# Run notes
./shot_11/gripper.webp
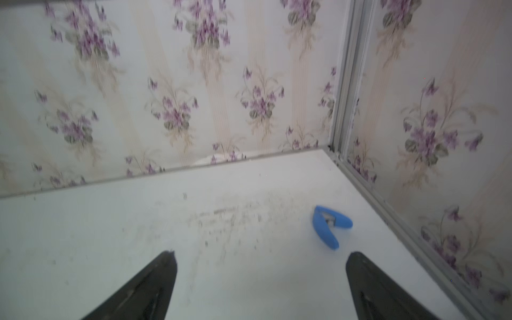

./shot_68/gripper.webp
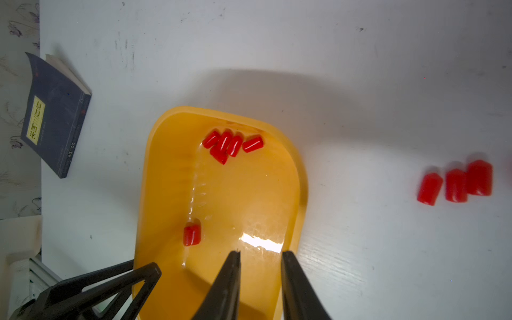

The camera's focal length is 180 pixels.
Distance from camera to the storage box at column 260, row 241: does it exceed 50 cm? No
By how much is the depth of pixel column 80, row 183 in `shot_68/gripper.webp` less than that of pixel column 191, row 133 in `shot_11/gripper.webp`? 14.4 cm
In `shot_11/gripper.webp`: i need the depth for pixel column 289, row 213 Approx. 31.9 cm
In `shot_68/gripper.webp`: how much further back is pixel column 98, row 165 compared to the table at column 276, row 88 Approx. 11.9 cm
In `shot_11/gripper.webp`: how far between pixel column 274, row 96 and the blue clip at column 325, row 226 Approx. 31.1 cm
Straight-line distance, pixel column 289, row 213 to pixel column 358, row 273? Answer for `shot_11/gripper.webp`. Approx. 23.6 cm
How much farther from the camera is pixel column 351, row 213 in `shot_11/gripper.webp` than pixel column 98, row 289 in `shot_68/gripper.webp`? 16.4 cm
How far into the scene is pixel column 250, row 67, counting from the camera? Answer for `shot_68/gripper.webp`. Approx. 19.9 cm
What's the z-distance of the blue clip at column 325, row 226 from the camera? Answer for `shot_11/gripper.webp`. Approx. 27.7 cm
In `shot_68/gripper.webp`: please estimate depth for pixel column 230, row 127 Approx. 20.7 cm
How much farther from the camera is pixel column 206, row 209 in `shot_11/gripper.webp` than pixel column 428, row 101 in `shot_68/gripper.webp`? 19.5 cm
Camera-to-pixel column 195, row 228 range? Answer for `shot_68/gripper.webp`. Approx. 23.2 cm
